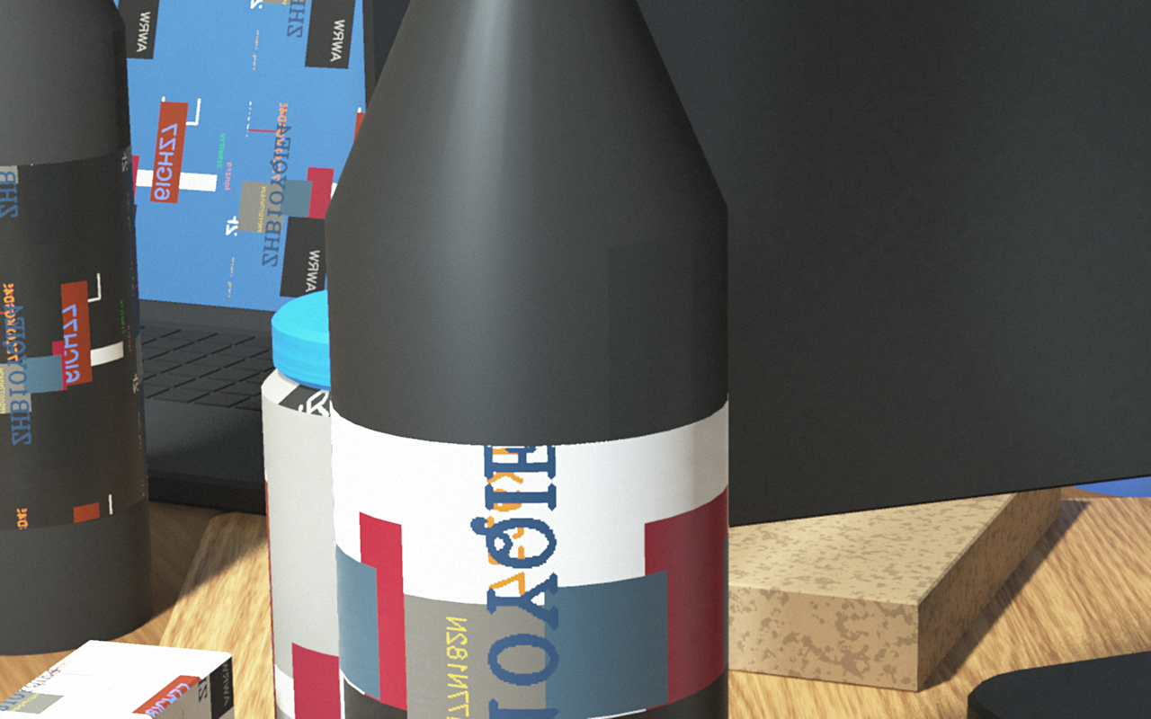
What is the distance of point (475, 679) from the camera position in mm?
513

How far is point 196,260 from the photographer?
1.25 m

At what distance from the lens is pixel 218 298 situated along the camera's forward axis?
1.25 m

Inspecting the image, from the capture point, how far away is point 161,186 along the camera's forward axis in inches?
49.81

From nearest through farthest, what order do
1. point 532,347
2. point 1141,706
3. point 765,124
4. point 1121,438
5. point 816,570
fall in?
1. point 532,347
2. point 765,124
3. point 1121,438
4. point 1141,706
5. point 816,570

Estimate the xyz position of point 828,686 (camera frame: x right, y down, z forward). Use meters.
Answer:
(0.073, 0.095, 0.817)

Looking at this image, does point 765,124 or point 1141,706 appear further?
point 1141,706

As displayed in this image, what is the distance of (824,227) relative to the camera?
65.0cm

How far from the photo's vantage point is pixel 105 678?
27.59 inches

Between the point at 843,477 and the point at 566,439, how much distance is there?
176 millimetres

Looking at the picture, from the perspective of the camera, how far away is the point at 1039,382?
0.68m

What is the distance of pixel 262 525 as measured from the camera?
98.6 centimetres

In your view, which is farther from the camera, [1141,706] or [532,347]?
[1141,706]

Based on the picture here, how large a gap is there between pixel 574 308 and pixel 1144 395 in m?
0.24

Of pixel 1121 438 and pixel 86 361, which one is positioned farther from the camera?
pixel 86 361

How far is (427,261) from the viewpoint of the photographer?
49.9 centimetres

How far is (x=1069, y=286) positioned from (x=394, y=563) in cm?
22.7

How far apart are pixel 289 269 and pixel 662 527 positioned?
73.7 centimetres

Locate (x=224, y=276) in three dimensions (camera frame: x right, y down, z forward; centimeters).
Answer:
(-15.6, -3.7, 124.8)

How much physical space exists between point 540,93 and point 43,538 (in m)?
0.39

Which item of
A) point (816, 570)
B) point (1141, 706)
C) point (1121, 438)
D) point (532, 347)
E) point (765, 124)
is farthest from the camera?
point (816, 570)

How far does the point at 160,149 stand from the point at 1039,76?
2.211 feet

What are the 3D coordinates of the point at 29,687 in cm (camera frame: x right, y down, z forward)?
(-13.5, 8.1, 69.4)
